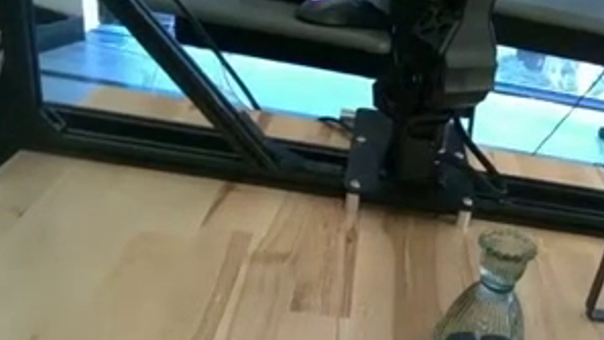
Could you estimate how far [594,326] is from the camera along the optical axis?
48.5cm

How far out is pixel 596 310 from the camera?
0.499 metres

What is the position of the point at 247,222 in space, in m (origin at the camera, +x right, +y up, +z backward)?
(-0.044, -0.046, -0.580)

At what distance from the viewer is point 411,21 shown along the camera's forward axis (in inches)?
23.28

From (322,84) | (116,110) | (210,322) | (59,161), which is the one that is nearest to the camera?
(210,322)

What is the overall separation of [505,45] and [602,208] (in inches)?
13.69

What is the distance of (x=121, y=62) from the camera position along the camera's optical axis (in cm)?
307.3

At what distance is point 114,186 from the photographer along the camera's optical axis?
615 millimetres

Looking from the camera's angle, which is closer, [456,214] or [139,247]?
[139,247]

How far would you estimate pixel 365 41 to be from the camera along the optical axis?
903 mm

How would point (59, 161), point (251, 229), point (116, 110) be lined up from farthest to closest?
point (116, 110)
point (59, 161)
point (251, 229)

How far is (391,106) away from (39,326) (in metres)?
0.335

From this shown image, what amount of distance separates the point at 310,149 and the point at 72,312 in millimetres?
302

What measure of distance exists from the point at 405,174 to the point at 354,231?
0.083 meters

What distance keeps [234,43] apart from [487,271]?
0.597 m

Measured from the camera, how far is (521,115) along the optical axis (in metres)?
3.332

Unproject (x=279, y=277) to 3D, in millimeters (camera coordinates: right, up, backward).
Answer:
(-16, -83, -513)

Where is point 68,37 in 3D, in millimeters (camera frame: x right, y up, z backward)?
(-1004, 568, -3225)

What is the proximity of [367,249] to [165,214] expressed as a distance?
0.557ft

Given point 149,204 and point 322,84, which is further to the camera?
point 322,84

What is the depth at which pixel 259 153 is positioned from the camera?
63.9 centimetres

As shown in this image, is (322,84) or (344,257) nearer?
(344,257)

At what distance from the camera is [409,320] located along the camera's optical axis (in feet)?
1.559
